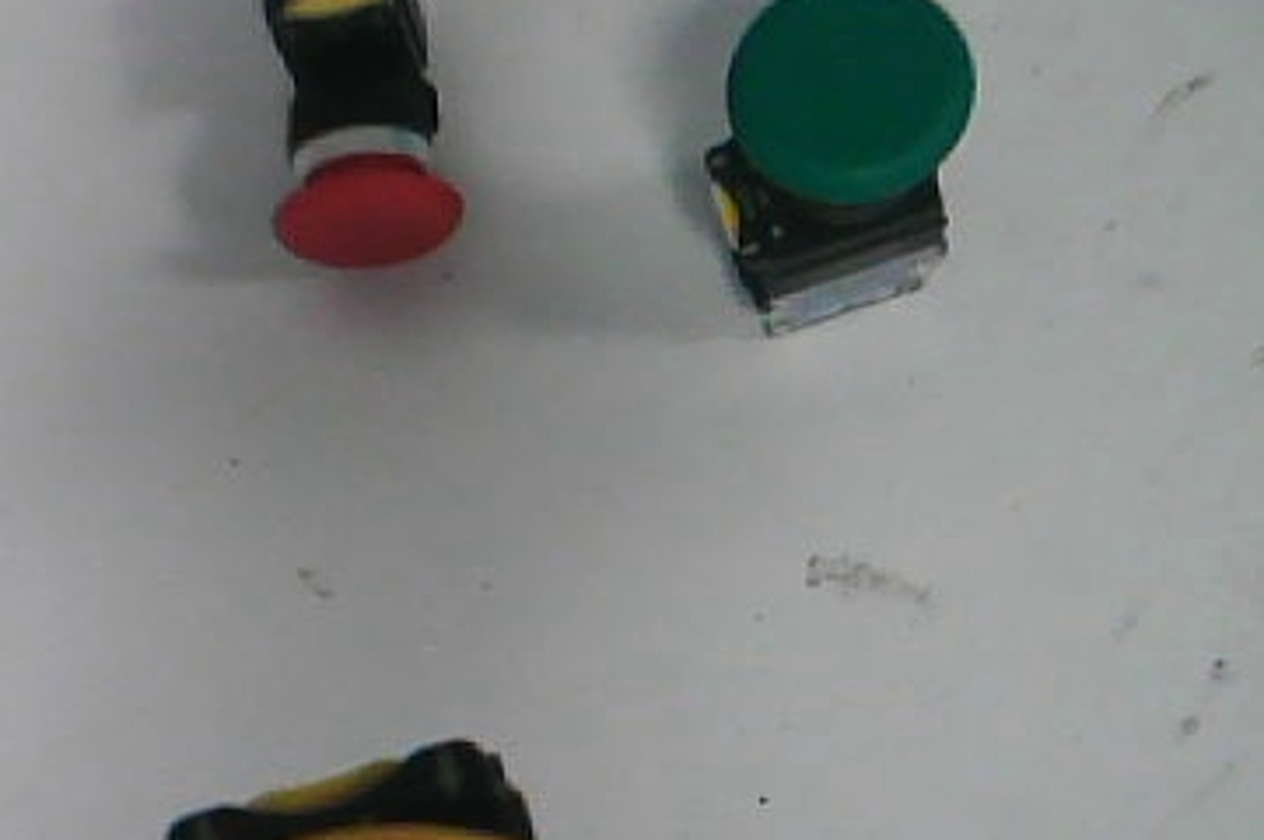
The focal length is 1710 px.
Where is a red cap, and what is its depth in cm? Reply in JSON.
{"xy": [372, 208], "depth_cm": 31.4}
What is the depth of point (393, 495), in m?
0.333
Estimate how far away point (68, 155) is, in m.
0.354
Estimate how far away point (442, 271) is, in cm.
34.0
